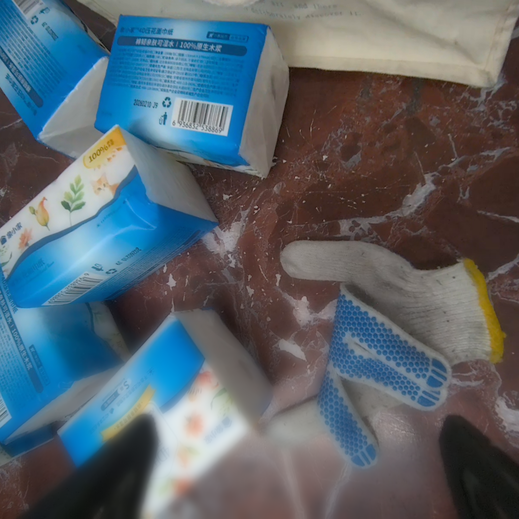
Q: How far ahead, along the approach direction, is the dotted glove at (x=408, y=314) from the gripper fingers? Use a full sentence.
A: Moving straight along its axis, the tool tip reaches the level of the dotted glove at (x=408, y=314) after 12.4 centimeters.
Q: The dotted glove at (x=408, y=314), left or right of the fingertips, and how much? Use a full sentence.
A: Taken left-right from the claw, the dotted glove at (x=408, y=314) is located 8.6 centimeters right.
